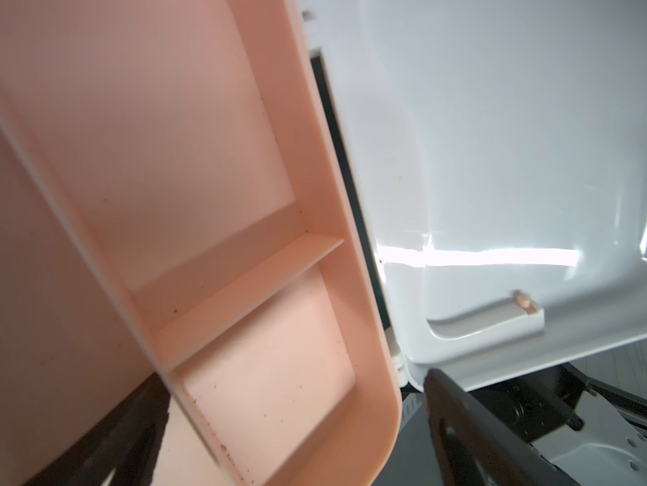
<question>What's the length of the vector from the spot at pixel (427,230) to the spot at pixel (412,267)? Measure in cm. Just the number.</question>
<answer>1.7</answer>
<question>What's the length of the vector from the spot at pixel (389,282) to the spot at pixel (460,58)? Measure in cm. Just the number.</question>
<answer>8.7</answer>
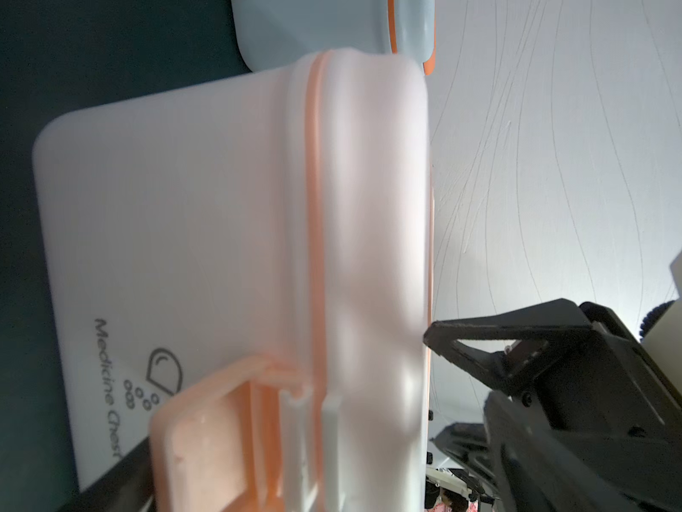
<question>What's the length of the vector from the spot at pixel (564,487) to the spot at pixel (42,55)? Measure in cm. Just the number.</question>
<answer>21.6</answer>
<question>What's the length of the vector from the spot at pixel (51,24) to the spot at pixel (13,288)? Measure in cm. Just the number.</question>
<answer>10.2</answer>
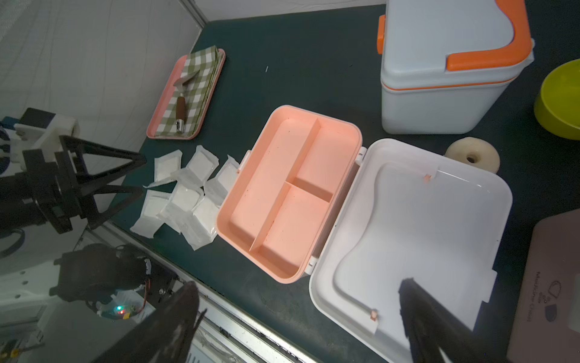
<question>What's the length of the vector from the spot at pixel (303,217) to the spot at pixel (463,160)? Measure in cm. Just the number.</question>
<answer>26.4</answer>
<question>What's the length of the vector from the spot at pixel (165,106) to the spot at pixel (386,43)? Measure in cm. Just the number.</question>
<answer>66.7</answer>
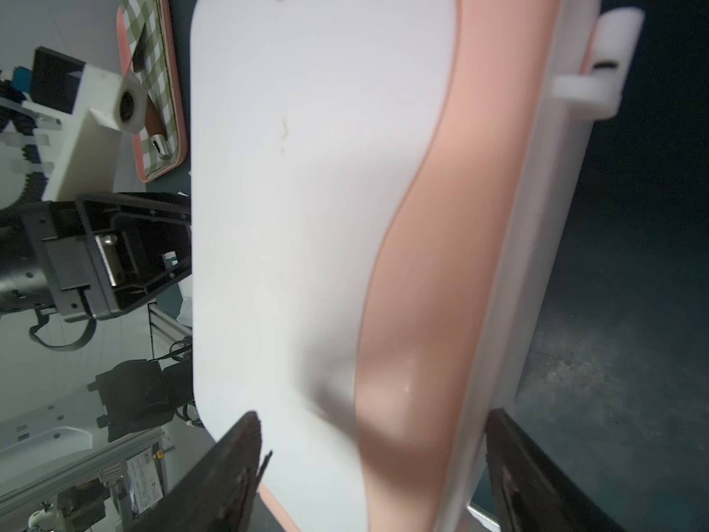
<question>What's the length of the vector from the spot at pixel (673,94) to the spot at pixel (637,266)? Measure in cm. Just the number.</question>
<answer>8.5</answer>
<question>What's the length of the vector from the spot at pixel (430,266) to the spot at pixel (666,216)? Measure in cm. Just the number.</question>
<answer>17.3</answer>
